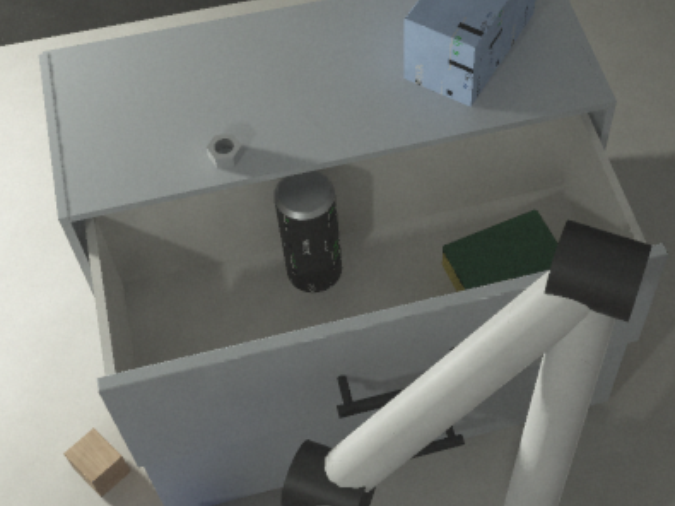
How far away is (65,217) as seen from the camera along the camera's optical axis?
0.961 metres

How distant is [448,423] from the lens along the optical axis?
2.673 feet

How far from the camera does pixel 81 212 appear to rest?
0.963 metres

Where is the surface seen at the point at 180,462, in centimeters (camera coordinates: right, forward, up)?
(-14.1, 106.4, -19.0)

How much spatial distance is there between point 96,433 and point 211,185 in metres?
0.344

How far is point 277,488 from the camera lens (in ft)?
3.846

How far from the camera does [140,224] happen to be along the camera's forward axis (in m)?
1.043

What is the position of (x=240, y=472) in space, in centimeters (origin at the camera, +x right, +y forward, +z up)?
(-9.2, 111.6, -21.0)

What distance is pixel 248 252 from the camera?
1119mm

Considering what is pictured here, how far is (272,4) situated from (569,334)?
0.903 metres

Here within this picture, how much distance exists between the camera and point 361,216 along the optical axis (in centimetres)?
111.2

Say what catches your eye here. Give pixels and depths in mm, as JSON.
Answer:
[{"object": "box", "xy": [470, 16], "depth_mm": 954}, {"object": "can", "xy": [310, 231], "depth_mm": 1003}, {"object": "block", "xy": [98, 462], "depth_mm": 1165}, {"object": "sponge", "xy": [499, 252], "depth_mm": 1070}]

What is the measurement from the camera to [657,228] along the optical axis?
4.337ft

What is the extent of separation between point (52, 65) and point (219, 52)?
0.486ft
